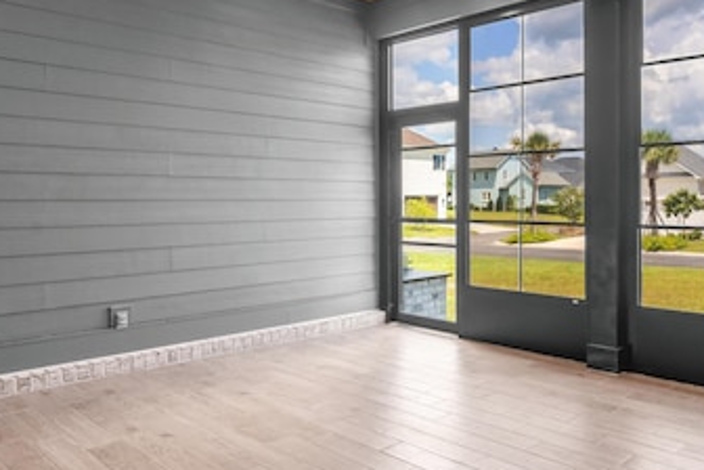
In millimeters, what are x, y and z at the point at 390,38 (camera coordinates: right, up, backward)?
(401, 1916, -5995)

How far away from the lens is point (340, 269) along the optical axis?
19.4 feet

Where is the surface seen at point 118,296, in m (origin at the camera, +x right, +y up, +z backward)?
(-1.59, -0.42, -4.74)

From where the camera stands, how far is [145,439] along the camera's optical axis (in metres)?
3.43

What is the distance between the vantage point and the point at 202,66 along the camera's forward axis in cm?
504

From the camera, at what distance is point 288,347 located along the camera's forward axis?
17.4ft

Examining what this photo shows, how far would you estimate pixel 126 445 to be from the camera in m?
3.36

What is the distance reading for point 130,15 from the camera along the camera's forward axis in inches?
185

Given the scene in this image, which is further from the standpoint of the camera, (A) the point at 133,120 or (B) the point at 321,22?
(B) the point at 321,22

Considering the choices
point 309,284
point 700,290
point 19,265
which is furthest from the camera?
point 309,284

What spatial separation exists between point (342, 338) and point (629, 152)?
2.85 metres

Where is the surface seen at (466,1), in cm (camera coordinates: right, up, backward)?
(97, 197, -506)

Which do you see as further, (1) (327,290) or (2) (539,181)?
(1) (327,290)

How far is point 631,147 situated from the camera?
4.07 meters

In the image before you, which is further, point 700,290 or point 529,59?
point 529,59

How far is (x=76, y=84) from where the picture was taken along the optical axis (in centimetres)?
451

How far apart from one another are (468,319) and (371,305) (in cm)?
114

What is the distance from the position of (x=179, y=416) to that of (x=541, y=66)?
11.5 ft

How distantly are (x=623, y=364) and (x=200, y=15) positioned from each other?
13.5 ft

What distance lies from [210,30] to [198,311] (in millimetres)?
2193

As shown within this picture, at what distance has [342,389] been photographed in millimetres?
4085

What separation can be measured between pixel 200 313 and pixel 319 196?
1443mm

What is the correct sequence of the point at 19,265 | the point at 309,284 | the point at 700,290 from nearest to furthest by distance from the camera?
the point at 700,290, the point at 19,265, the point at 309,284
